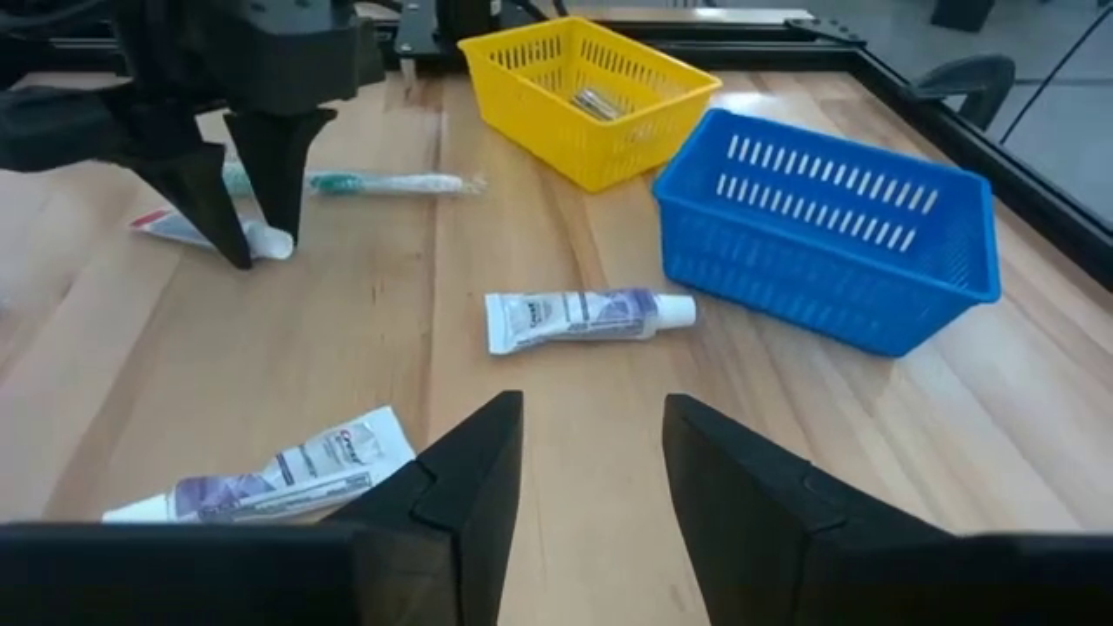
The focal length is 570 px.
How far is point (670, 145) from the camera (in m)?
0.376
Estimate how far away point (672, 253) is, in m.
0.291
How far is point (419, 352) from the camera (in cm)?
26.5
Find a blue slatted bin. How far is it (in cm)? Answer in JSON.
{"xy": [832, 226], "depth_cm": 34.1}
